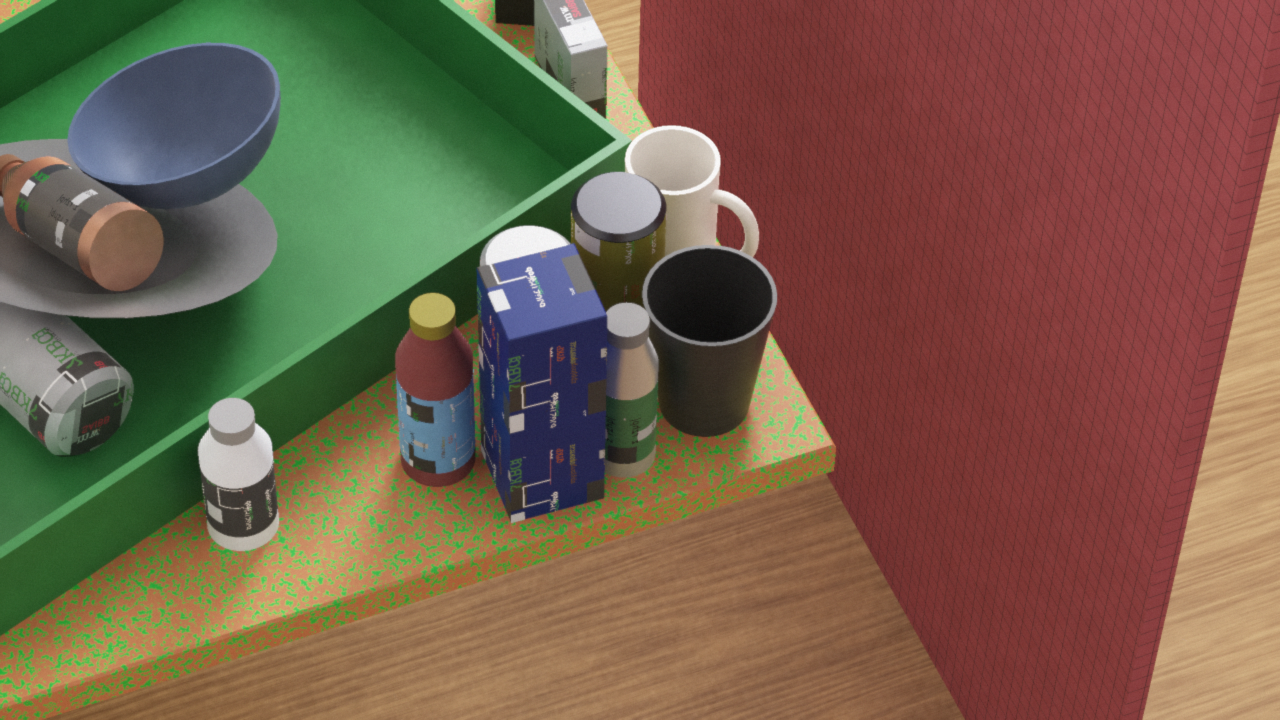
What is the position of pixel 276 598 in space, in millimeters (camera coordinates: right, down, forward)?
(-243, 159, 2329)

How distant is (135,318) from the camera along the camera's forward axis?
2483mm

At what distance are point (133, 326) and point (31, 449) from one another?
12.8 cm

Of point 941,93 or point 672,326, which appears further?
point 941,93

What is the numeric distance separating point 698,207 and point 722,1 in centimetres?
88.2

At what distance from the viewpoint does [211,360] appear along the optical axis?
96.79 inches

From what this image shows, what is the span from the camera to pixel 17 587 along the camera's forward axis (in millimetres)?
2285

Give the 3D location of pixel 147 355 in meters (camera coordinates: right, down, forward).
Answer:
(-0.348, -0.003, 2.460)

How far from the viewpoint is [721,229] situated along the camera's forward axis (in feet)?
11.515

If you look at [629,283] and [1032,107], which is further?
[1032,107]

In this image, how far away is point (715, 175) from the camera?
244.5cm

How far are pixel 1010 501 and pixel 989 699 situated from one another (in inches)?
10.60

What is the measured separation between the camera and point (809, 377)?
3.376 metres

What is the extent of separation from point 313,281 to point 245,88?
0.484 feet

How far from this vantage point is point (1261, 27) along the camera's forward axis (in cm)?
227.0

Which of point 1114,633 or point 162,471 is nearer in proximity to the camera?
point 162,471

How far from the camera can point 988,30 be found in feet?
8.876
